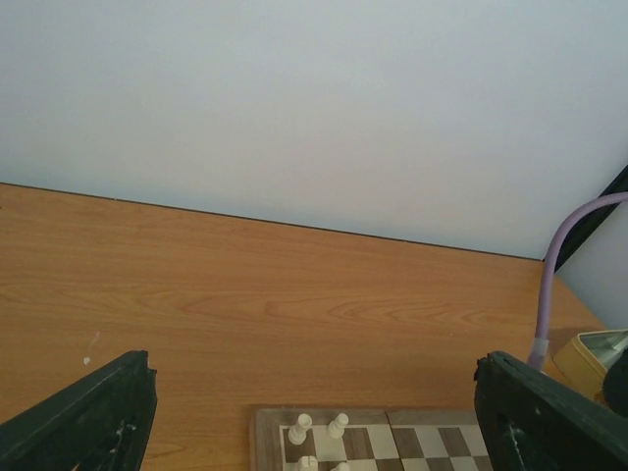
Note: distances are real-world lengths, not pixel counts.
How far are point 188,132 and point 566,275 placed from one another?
2.915 feet

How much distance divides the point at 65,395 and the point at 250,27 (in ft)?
1.750

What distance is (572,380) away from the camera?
582 mm

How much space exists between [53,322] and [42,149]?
0.951 ft

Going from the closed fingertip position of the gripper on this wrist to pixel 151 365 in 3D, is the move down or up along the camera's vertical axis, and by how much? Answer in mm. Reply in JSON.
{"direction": "down", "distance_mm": 100}

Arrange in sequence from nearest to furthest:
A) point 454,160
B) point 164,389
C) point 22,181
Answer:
1. point 164,389
2. point 22,181
3. point 454,160

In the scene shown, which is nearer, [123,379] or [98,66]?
[123,379]

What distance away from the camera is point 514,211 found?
2.654 ft

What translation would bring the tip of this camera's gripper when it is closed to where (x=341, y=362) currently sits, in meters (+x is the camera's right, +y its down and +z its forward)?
(0.037, 0.123, 0.385)

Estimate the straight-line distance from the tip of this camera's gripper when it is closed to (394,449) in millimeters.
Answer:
350

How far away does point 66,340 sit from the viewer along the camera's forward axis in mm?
391

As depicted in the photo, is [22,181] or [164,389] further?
[22,181]

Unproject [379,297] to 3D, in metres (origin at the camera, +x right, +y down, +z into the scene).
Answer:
(0.107, 0.095, 0.601)

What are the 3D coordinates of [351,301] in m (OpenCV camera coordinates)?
(0.061, 0.097, 0.575)

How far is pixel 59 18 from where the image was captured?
0.459 meters

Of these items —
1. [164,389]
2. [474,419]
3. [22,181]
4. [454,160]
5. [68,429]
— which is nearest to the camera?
[68,429]

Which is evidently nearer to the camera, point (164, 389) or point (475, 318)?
point (164, 389)

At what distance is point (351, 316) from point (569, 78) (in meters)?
0.541

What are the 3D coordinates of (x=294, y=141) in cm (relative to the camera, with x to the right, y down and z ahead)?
(-2.6, -15.3, 61.9)

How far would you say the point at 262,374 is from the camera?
0.433m

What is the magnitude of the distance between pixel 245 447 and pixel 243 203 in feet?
1.340

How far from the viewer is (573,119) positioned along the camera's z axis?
2.268 ft

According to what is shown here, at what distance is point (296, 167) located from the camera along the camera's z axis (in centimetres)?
64.9

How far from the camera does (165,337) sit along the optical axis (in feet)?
1.414

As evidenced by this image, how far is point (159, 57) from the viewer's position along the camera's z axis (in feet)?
1.660

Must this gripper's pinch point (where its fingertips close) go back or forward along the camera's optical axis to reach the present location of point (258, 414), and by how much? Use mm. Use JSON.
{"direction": "forward", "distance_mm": 274}

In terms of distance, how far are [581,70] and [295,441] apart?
714 millimetres
